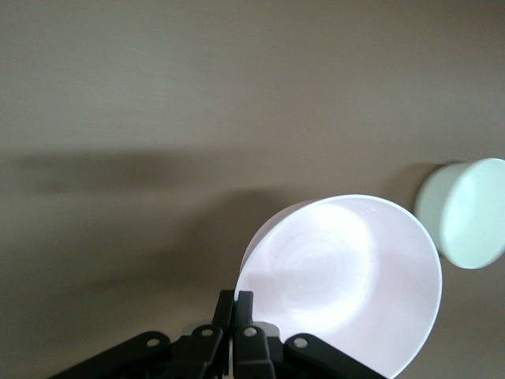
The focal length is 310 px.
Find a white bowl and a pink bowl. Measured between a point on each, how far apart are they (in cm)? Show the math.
White bowl: pixel (465, 212), depth ~ 36.2 cm
Pink bowl: pixel (348, 283), depth ~ 20.3 cm
Gap in the image plane ~ 19.2 cm
Depth gap = 36.2 - 20.3 = 15.9 cm
Total distance = sqrt(gap in the image plane**2 + depth gap**2) = sqrt(19.2**2 + 15.9**2) = 24.9 cm
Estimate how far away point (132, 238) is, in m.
0.244
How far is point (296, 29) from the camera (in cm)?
26.1
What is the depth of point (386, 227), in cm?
18.4
